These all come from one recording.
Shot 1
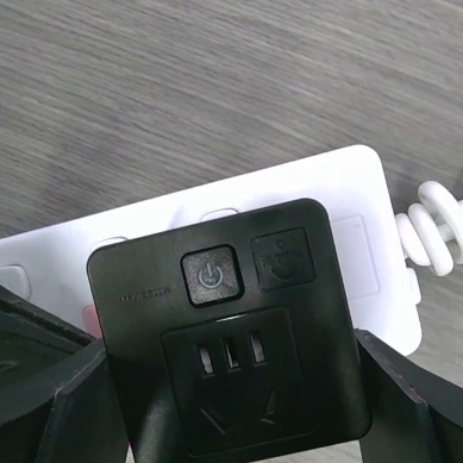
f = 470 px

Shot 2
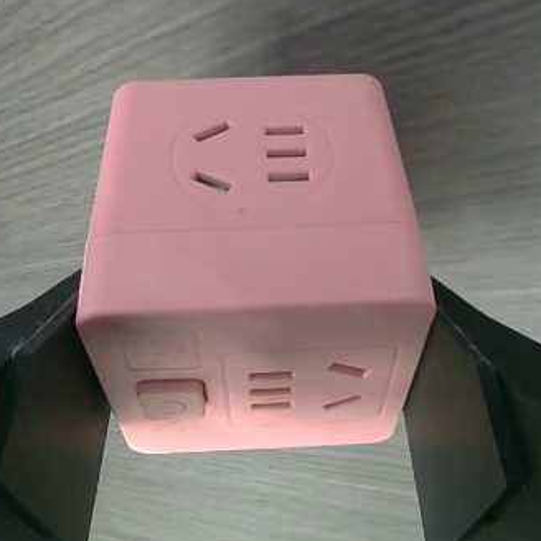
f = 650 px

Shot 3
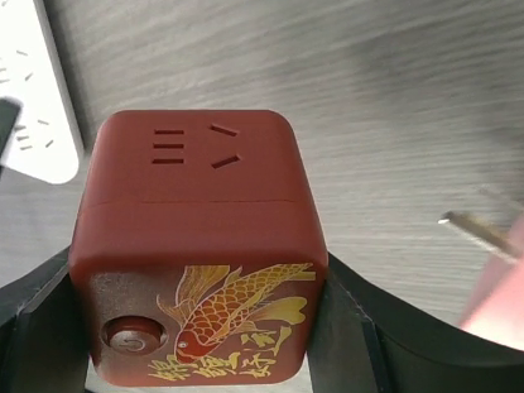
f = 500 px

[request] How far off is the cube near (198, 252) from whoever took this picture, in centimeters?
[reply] roughly 10.0 centimetres
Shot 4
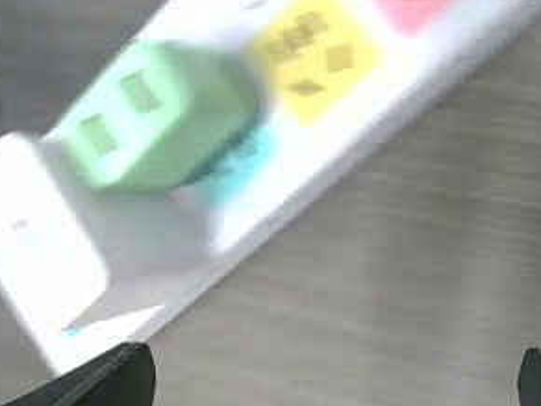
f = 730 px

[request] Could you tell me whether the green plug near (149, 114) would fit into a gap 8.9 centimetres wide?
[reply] yes
